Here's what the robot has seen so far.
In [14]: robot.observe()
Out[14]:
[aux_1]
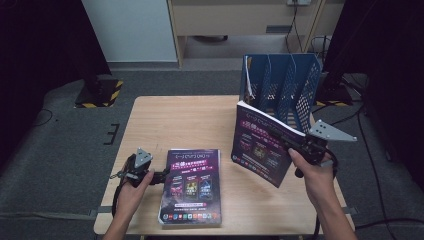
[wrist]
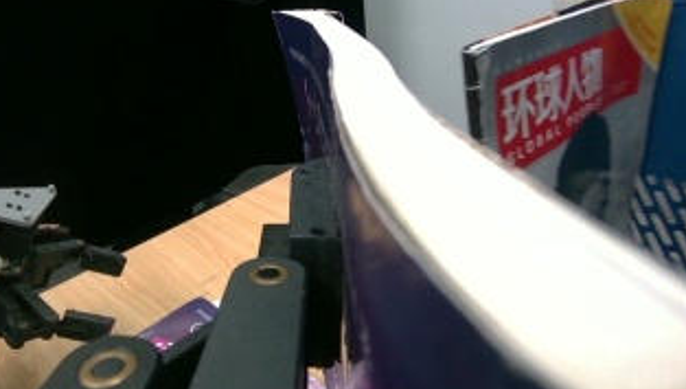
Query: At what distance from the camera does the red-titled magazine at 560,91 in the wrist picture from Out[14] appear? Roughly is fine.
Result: 26 cm
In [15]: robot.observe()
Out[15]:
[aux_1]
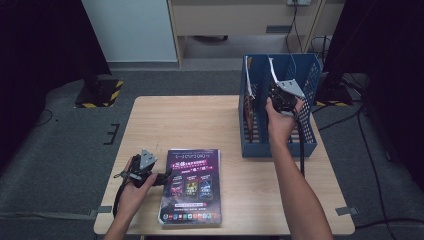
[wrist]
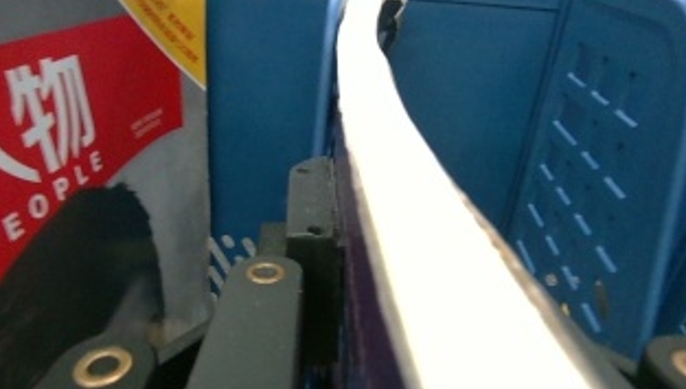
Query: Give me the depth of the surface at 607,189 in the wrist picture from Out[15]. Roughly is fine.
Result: 14 cm
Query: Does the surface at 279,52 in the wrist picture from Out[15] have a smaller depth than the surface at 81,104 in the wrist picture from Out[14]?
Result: Yep
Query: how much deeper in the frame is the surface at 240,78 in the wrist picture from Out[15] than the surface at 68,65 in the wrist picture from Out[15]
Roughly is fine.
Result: 7 cm
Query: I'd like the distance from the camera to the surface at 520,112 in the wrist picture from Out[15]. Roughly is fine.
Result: 20 cm
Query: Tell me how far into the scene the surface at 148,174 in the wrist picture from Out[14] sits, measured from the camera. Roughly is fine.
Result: 161 cm
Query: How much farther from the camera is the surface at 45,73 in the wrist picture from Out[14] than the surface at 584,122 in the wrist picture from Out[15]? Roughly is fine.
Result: 109 cm
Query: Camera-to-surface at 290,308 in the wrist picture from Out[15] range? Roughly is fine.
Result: 6 cm
